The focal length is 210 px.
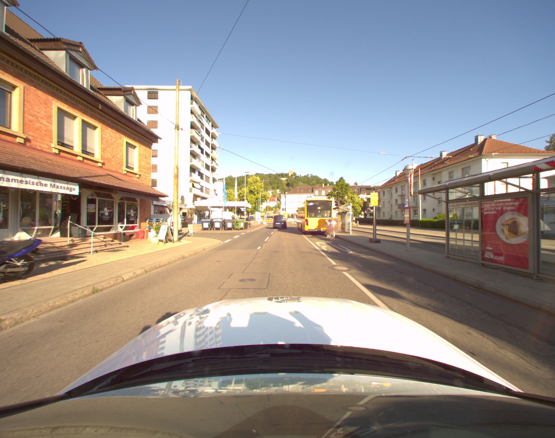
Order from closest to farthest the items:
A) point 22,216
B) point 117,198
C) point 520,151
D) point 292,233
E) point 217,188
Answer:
point 22,216 < point 117,198 < point 292,233 < point 520,151 < point 217,188

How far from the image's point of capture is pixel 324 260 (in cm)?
765

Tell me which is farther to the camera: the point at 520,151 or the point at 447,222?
the point at 520,151

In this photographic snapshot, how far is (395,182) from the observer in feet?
167

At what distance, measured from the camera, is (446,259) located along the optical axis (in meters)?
7.17

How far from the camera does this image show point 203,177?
44761 millimetres

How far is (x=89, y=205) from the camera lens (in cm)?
1085

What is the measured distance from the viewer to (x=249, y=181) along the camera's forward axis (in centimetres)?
6252

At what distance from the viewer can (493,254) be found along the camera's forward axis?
582 cm

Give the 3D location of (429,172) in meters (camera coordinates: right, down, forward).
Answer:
(27.62, -8.39, 38.81)

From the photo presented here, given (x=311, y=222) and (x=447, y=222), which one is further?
(x=311, y=222)

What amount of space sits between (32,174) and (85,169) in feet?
10.3

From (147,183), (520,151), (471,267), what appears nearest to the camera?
(471,267)

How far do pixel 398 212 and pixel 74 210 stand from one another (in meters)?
55.2

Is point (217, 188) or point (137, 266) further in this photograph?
point (217, 188)

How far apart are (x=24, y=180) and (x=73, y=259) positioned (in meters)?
3.00

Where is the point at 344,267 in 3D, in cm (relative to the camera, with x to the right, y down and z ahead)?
(201, 154, 656)

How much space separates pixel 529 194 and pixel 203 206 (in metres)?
44.1

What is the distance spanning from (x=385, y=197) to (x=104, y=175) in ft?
194

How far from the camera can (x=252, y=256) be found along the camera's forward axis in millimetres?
8429

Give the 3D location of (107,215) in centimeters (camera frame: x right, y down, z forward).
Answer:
(-988, -12, 1181)

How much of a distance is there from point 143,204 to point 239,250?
9.72 meters

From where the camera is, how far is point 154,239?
1225 cm
